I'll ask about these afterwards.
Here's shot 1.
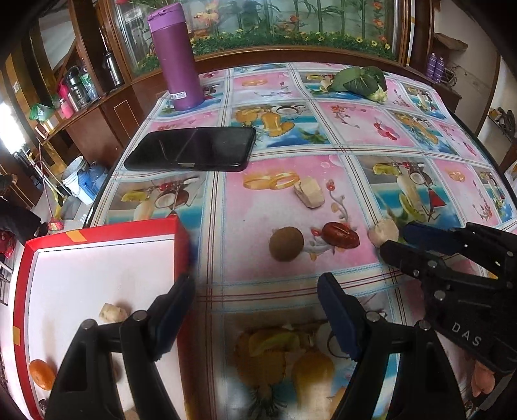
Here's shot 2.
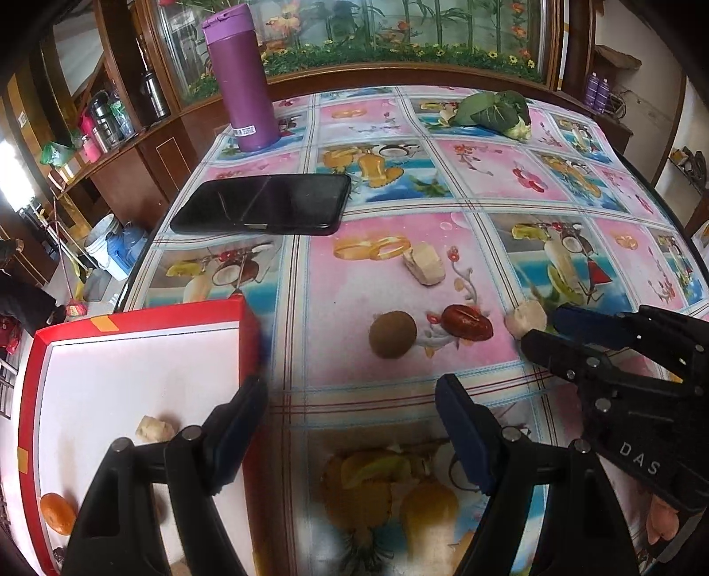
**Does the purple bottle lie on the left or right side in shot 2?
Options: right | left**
left

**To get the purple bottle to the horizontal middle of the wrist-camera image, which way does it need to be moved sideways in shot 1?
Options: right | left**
right

